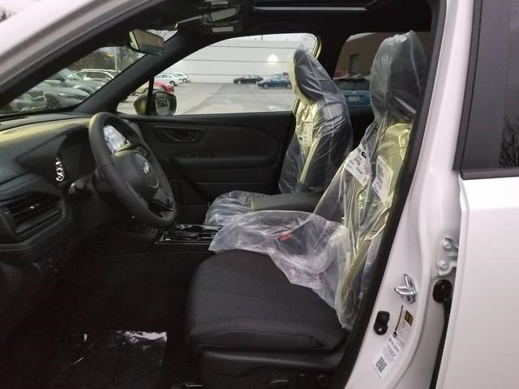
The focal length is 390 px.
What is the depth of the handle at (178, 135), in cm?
215.9
